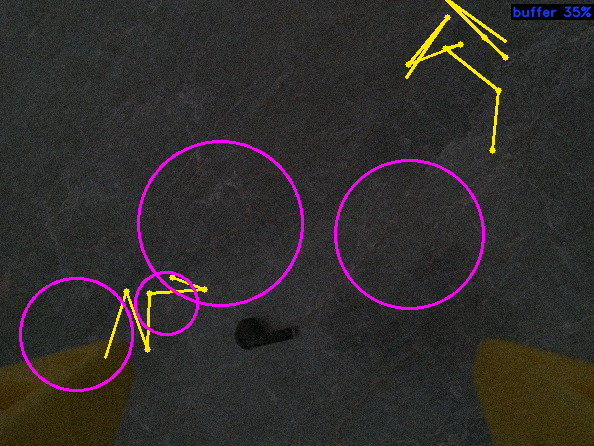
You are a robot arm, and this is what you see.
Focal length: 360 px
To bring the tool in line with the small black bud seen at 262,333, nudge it left.
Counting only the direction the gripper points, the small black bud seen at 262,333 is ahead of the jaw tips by 8.3 cm.
